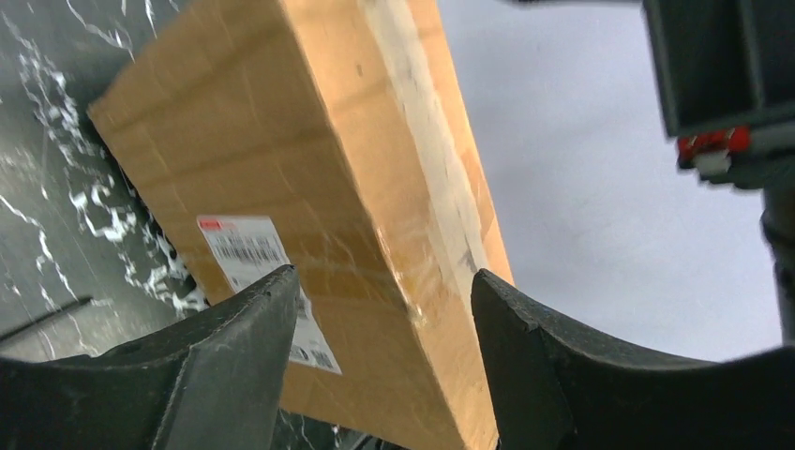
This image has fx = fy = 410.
1. Would the tool's pointing direction hit within 1 inch of the box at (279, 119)? Yes or no?
No.
2. how far ahead of the gripper tips is the box along its axis
Roughly 2.4 inches ahead of the tips.
3. Give the horizontal offset in the image from the fingertips to the white label.
It's 3.3 inches left.
4. How far is the white label beyond where the jaws currently end, along the gripper axis?
Still 2.6 inches.
